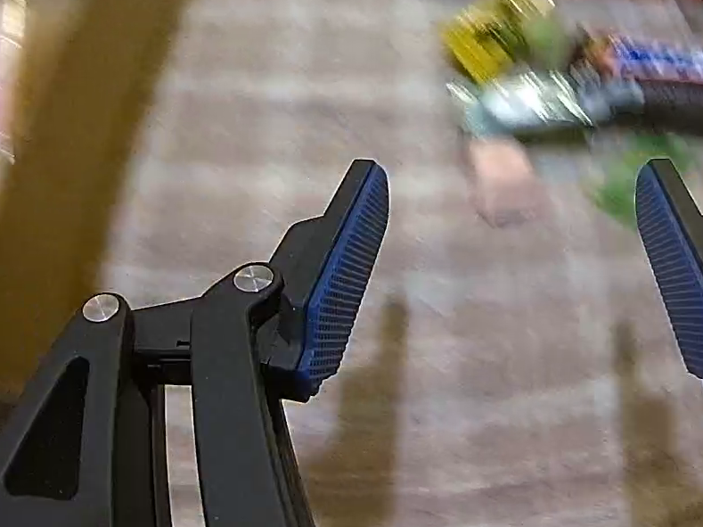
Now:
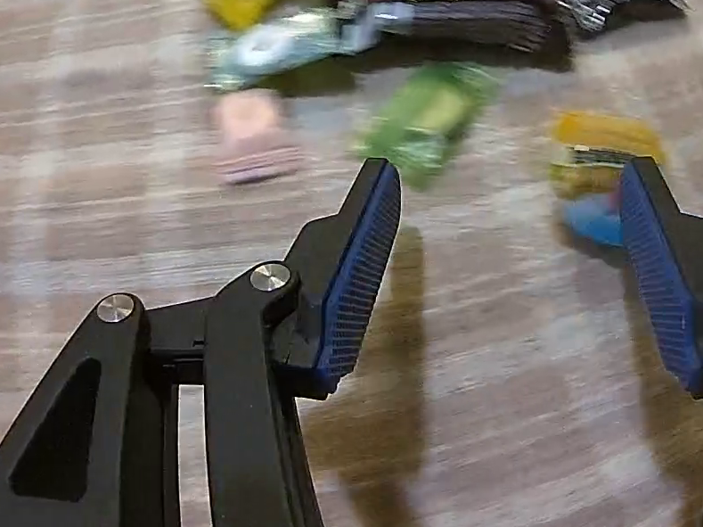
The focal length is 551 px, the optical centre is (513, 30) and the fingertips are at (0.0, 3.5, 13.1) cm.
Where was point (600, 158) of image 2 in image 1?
out of view
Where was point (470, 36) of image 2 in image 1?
[683, 117]
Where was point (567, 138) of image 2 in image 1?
out of view
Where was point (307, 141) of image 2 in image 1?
[552, 190]
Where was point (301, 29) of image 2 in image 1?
[542, 91]
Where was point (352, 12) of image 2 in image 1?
[587, 83]
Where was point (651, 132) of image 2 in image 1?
out of view
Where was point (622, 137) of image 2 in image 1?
out of view
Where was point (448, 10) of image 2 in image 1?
[670, 93]
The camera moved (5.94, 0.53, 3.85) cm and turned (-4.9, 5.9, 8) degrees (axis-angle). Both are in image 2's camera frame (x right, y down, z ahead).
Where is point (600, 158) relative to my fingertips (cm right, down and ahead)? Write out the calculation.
Same point in image 1: out of view, so can't triangulate
Estimated depth ~ 13.9 cm
Right of the camera = (x - centre x) * depth / focal length = (600 - 513) * 13.9 / 551 = 2.2 cm
Down from the camera = (y - centre y) * depth / focal length = (158 - 30) * 13.9 / 551 = 3.2 cm
Offset = (right, down, depth) - fingertips = (2.2, 3.2, 13.9) - (0.0, 3.5, 13.1) = (2.2, -0.3, 0.8) cm
Between the fingers? maybe
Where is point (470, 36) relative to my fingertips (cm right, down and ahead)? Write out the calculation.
Same point in image 1: (683, 117)
Lens distortion: small
With the camera's turn undone = (683, 117) rotated by (4.9, -5.9, -8) degrees = (628, 48)
Shift in x = 628 - 470 = 158 px
Pixels from centre = 628 - 513 = 115 px
Depth = (focal length * move right - pixels from centre * move ahead) / shift = (551 * 5.94 - 115 * 3.85) / 158 = (3272.94 - 442.75) / 158 = 2830.19 / 158 = 17.9 cm
Right of the camera = (x - centre x) * depth / focal length = (470 - 513) * 17.9 / 551 = -1.4 cm
Down from the camera = (y - centre y) * depth / focal length = (36 - 30) * 17.9 / 551 = 0.2 cm
Offset = (right, down, depth) - fingertips = (-1.4, 0.2, 17.9) - (0.0, 3.5, 13.1) = (-1.4, -3.3, 4.8) cm
Between the fingers? no
